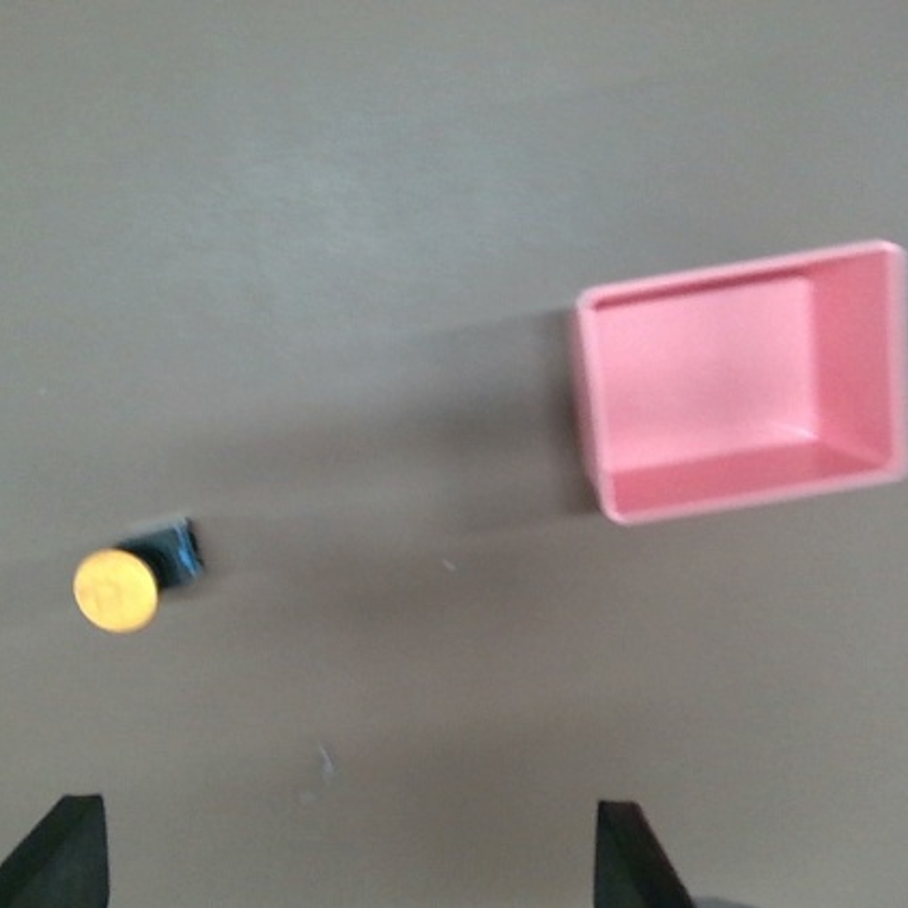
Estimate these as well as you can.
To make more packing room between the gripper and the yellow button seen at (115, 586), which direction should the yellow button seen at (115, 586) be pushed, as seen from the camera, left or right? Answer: Left
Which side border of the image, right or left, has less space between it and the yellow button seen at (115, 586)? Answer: Left
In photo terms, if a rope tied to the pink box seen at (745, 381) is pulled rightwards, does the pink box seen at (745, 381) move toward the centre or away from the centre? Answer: Away from the centre
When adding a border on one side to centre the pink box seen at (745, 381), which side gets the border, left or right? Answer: Right
